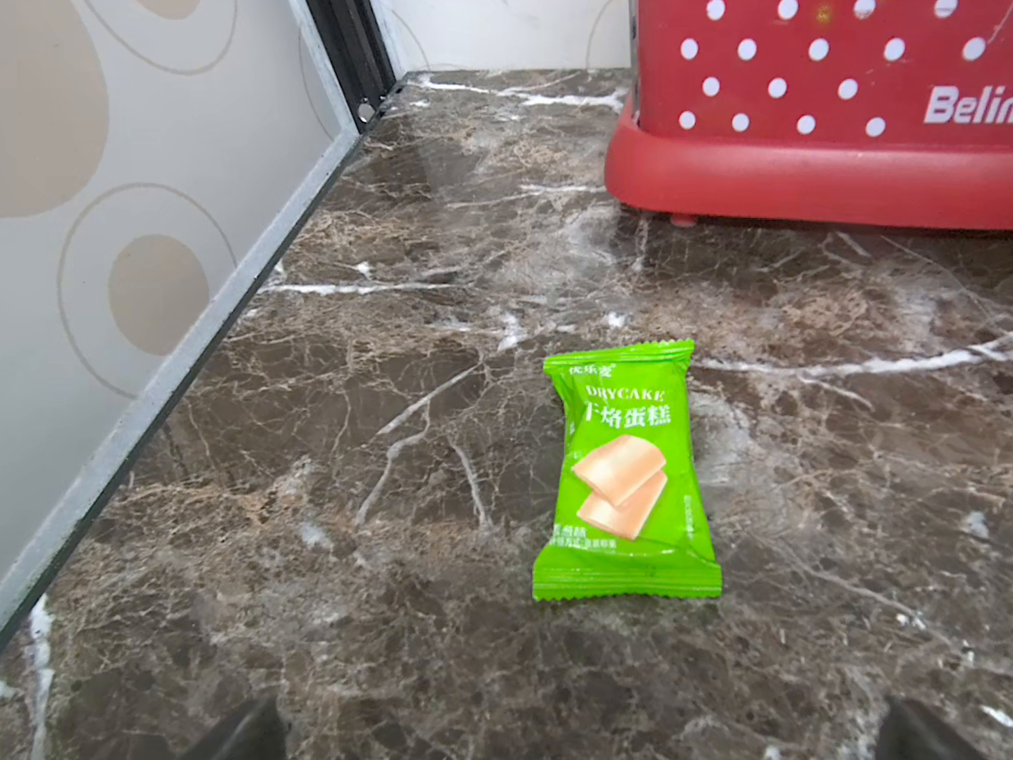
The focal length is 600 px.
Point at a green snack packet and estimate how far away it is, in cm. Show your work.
Pixel: (626, 471)
Endpoints: (623, 348), (627, 593)
Span in the image = sqrt((627 - 623)^2 + (593 - 348)^2) = 245 px
Physical span: about 7.8 cm
Depth = focal length * physical span / span in the image = 600 * 7.8 / 245 = 19.1 cm
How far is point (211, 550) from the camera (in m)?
0.202
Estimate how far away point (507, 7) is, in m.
0.397
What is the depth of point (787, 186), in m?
0.233
